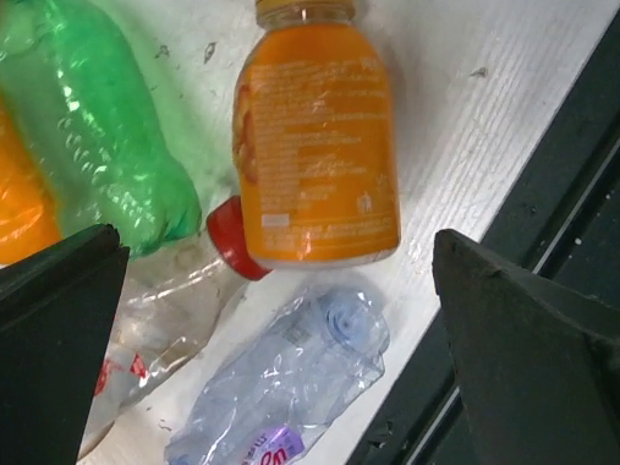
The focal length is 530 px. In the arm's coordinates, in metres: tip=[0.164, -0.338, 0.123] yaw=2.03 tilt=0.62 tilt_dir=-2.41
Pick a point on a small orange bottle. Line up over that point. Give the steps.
Small orange bottle: pixel (312, 122)
Going straight down, the gripper lands at: (302, 192)
Gap right in the image ≈ 0.002 m
Gap up in the image ≈ 0.024 m
Image right, in the arm's axes = (cos(yaw), sin(yaw)) = (cos(2.03), sin(2.03)) = (-0.443, 0.896)
Image up, in the arm's axes = (-sin(yaw), cos(yaw)) = (-0.896, -0.443)
Move = gap right · image right + gap up · image up = 0.002 · (-0.443, 0.896) + 0.024 · (-0.896, -0.443) = (-0.022, -0.009) m
Target = tip + move = (0.164, -0.338) + (-0.022, -0.009) = (0.142, -0.347) m
Length of the move = √((-0.022)² + (-0.009)²) = 0.024 m
Lined up to begin with (within 0.02 m)? 0.024 ≥ 0.02, so no
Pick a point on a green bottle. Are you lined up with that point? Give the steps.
Green bottle: pixel (64, 66)
Going straight down, the gripper lands at: (302, 192)
Gap right in the image ≈ -0.105 m
Gap up in the image ≈ 0.041 m
Image right, in the arm's axes = (cos(yaw), sin(yaw)) = (cos(2.03), sin(2.03)) = (-0.443, 0.896)
Image up, in the arm's axes = (-sin(yaw), cos(yaw)) = (-0.896, -0.443)
Move = gap right · image right + gap up · image up = -0.105 · (-0.443, 0.896) + 0.041 · (-0.896, -0.443) = (0.010, -0.112) m
Target = tip + move = (0.164, -0.338) + (0.010, -0.112) = (0.174, -0.450) m
Length of the move = √(0.010² + (-0.112)²) = 0.112 m
Lined up (within 0.02 m)? 0.112 ≥ 0.02, so no
